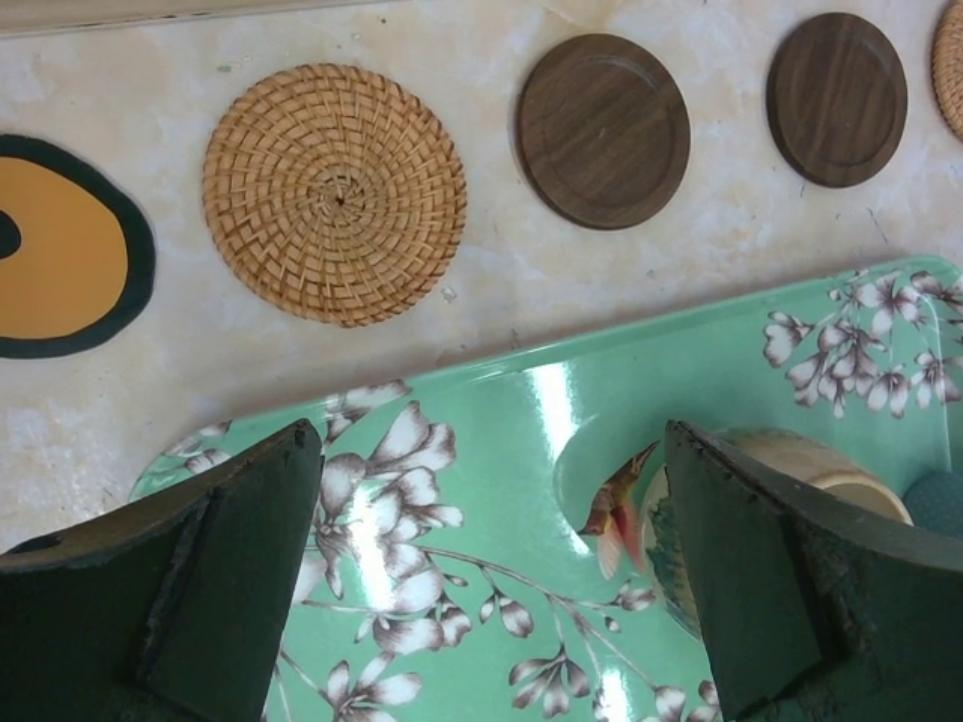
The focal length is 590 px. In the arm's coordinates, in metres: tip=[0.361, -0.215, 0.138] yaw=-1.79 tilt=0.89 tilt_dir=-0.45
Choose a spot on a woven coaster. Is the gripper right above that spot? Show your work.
Woven coaster: pixel (336, 199)
Going straight down, the gripper lands at: (425, 401)
Gap right in the image ≈ -0.038 m
Gap up in the image ≈ 0.087 m
Image right, in the arm's axes = (cos(yaw), sin(yaw)) = (cos(-1.79), sin(-1.79)) = (-0.217, -0.976)
Image up, in the arm's axes = (-sin(yaw), cos(yaw)) = (0.976, -0.217)
Move = gap right × image right + gap up × image up = -0.038 × (-0.217, -0.976) + 0.087 × (0.976, -0.217) = (0.093, 0.018) m
New position = tip + move = (0.361, -0.215) + (0.093, 0.018) = (0.454, -0.197) m
Length of the move = √(0.093² + 0.018²) = 0.095 m
Lined up (within 0.02 m)? 0.095 ≥ 0.02, so no
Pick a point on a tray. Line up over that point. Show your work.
Tray: pixel (453, 593)
Going straight down, the gripper lands at: (425, 401)
Gap right in the image ≈ 0.013 m
Gap up in the image ≈ -0.090 m
Image right, in the arm's axes = (cos(yaw), sin(yaw)) = (cos(-1.79), sin(-1.79)) = (-0.217, -0.976)
Image up, in the arm's axes = (-sin(yaw), cos(yaw)) = (0.976, -0.217)
Move = gap right × image right + gap up × image up = 0.013 × (-0.217, -0.976) + (-0.090) × (0.976, -0.217) = (-0.091, 0.007) m
New position = tip + move = (0.361, -0.215) + (-0.091, 0.007) = (0.270, -0.208) m
Length of the move = √((-0.091)² + 0.007²) = 0.091 m
Lined up before moving (within 0.02 m)? 0.091 ≥ 0.02, so no
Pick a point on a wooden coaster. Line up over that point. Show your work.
Wooden coaster: pixel (604, 119)
Going straight down, the gripper lands at: (425, 401)
Gap right in the image ≈ 0.084 m
Gap up in the image ≈ 0.130 m
Image right, in the arm's axes = (cos(yaw), sin(yaw)) = (cos(-1.79), sin(-1.79)) = (-0.217, -0.976)
Image up, in the arm's axes = (-sin(yaw), cos(yaw)) = (0.976, -0.217)
Move = gap right × image right + gap up × image up = 0.084 × (-0.217, -0.976) + 0.130 × (0.976, -0.217) = (0.109, -0.110) m
New position = tip + move = (0.361, -0.215) + (0.109, -0.110) = (0.470, -0.325) m
Length of the move = √(0.109² + (-0.110)²) = 0.155 m
Lined up before moving (within 0.02 m)? 0.155 ≥ 0.02, so no
